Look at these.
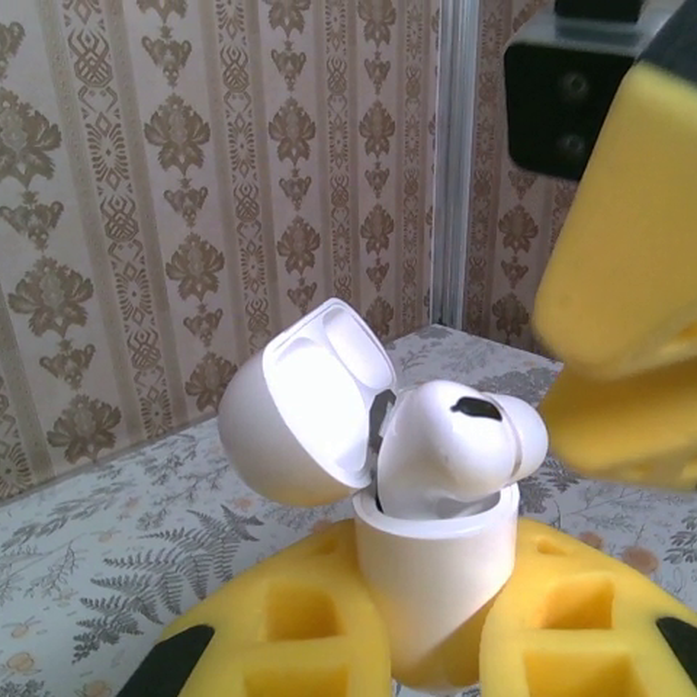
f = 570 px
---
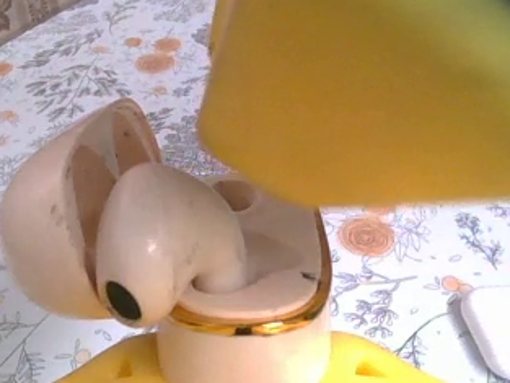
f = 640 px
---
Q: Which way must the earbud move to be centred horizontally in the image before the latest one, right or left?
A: left
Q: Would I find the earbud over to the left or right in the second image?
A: left
